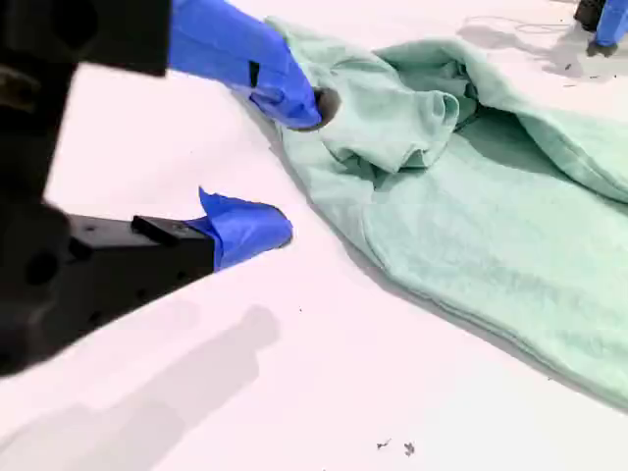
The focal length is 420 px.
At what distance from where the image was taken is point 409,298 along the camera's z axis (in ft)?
0.514
